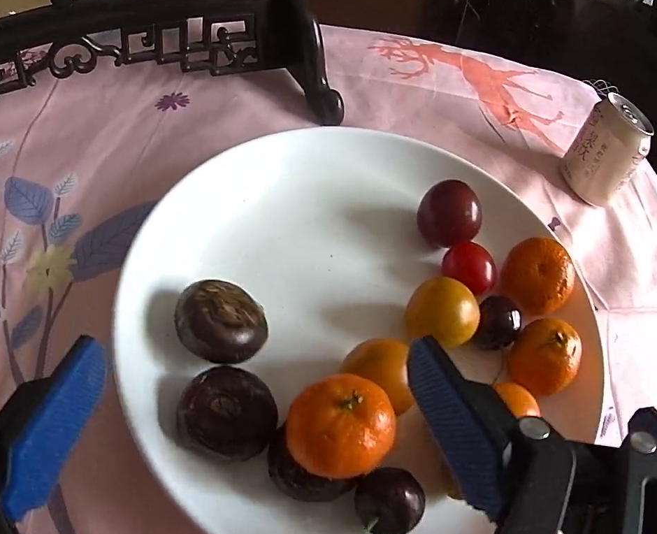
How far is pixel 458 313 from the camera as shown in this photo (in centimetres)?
19.8

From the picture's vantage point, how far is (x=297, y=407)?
143mm

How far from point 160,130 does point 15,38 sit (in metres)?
0.132

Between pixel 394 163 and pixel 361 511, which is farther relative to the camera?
pixel 394 163

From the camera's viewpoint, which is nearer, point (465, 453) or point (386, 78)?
point (465, 453)

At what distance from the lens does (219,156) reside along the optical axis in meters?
0.226

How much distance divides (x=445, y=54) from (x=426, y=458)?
0.435 meters

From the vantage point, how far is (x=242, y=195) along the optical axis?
0.766 feet

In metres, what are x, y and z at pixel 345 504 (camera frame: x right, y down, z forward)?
(0.011, 0.101, 0.163)

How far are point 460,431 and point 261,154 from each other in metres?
0.194

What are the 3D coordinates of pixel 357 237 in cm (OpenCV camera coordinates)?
(1.7, -1.7, 25.3)

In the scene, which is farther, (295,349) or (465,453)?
(295,349)

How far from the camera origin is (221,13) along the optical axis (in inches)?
10.90

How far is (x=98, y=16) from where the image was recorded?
22.8 centimetres

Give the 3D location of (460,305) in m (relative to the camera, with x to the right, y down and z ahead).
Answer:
(0.063, 0.019, 0.198)

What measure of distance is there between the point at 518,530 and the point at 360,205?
0.224 metres

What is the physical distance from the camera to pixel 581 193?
338 mm

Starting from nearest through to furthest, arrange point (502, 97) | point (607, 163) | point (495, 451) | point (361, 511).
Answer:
point (495, 451), point (361, 511), point (607, 163), point (502, 97)

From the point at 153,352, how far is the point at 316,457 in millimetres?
82

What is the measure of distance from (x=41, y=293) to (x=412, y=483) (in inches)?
7.89

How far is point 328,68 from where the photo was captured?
37.8 centimetres

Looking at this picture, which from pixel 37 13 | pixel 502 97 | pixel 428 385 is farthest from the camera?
pixel 502 97

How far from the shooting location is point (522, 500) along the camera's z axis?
0.202 feet
